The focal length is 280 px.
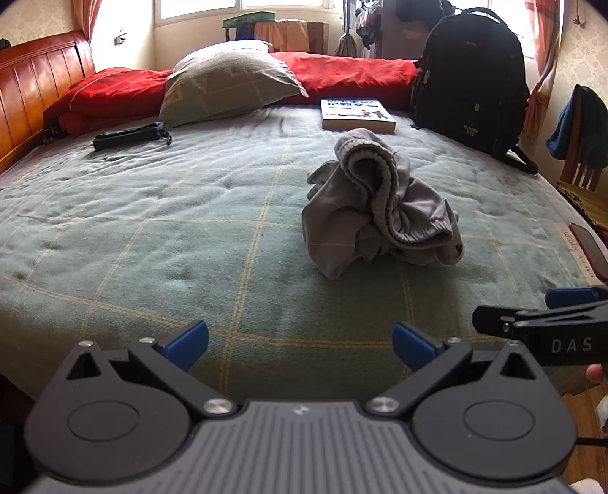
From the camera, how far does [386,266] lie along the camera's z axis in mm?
288

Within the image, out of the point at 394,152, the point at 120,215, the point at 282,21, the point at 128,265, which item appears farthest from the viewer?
the point at 282,21

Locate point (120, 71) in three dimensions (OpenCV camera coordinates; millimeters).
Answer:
(-809, -829, 871)

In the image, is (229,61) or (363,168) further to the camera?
(229,61)

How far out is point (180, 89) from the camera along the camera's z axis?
2.231ft

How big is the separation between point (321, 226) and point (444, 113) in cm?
68.0

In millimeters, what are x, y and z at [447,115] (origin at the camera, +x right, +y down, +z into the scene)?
(416, -400, 656)

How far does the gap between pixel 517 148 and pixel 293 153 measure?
2.442ft

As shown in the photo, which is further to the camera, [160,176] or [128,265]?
[160,176]

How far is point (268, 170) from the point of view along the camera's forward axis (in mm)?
444

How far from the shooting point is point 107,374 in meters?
0.06

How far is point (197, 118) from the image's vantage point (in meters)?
0.69

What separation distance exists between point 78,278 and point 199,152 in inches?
14.09

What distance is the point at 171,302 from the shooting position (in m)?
0.25

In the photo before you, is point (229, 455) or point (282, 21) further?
point (282, 21)

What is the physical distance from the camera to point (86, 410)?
47 millimetres

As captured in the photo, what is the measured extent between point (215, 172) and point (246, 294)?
0.877 ft

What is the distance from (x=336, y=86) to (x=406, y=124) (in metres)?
0.27

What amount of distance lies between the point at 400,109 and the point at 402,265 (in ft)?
2.55

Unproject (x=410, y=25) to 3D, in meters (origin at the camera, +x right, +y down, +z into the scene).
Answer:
(0.728, -1.538, 1.310)

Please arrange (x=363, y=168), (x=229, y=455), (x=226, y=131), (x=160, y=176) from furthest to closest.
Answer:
(x=226, y=131) > (x=160, y=176) > (x=363, y=168) > (x=229, y=455)

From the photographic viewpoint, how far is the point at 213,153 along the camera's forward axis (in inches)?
20.32

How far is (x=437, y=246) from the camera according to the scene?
24.0cm
